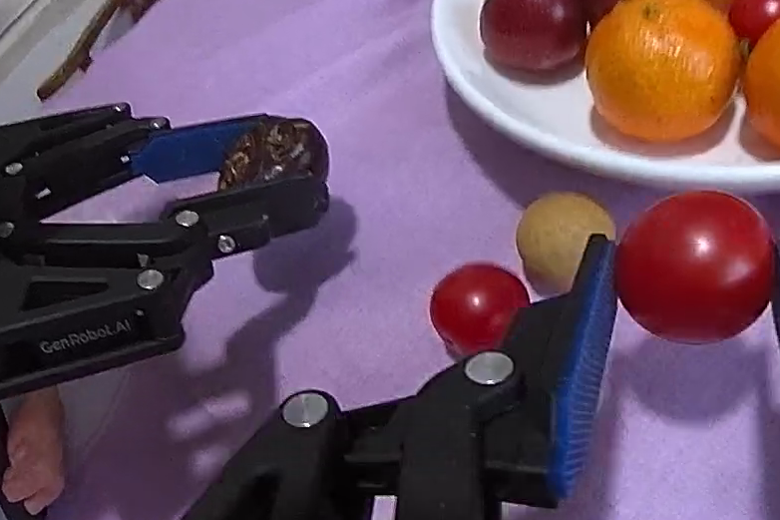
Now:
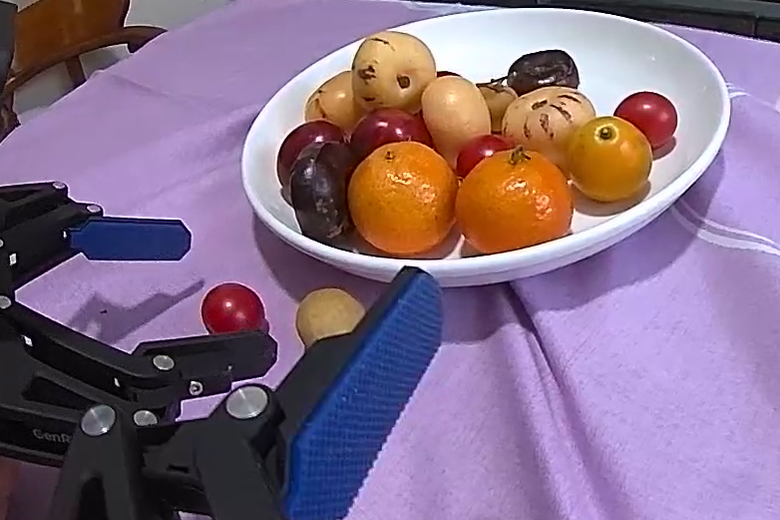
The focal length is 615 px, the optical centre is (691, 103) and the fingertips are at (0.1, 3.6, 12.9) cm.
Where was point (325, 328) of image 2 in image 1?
[562, 250]
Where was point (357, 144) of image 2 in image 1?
out of view
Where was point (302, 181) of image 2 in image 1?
[517, 43]
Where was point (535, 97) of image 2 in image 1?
out of view
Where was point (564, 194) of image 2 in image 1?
out of view
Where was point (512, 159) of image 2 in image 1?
out of view
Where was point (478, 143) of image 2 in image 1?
out of view
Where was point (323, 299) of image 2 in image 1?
[558, 210]
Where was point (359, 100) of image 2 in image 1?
out of view
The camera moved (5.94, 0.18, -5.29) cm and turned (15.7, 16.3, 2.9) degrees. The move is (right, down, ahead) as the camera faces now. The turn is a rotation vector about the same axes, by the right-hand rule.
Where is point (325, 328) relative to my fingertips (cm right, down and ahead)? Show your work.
Same point in image 1: (562, 250)
Lens distortion: too large to triangulate
Depth ≈ 18.0 cm
Right of the camera ≈ -13.1 cm
Down from the camera ≈ 8.0 cm
Offset = (right, down, depth) − fingertips = (-13.1, 8.0, 18.0) − (0.1, 3.6, 12.9) = (-13.2, 4.4, 5.1) cm
Between the fingers? no
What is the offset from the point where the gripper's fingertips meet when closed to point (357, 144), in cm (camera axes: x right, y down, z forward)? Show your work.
Same point in image 1: out of view, so can't triangulate
Depth ≈ 25.5 cm
Right of the camera ≈ -15.5 cm
Down from the camera ≈ 1.9 cm
Offset = (right, down, depth) − fingertips = (-15.5, 1.9, 25.5) − (0.1, 3.6, 12.9) = (-15.6, -1.7, 12.6) cm
Between the fingers? no
